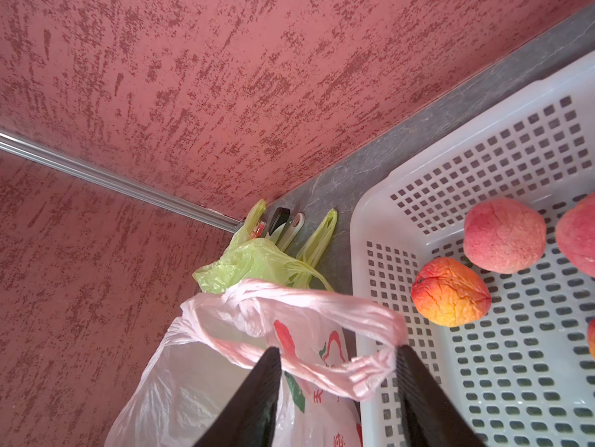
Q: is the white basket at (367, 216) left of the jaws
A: nope
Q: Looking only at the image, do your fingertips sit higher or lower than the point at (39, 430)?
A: higher
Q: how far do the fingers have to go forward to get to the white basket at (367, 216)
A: 20.0 centimetres
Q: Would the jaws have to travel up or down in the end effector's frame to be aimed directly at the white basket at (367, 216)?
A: down
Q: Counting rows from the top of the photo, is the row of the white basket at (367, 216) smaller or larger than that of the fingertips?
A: smaller
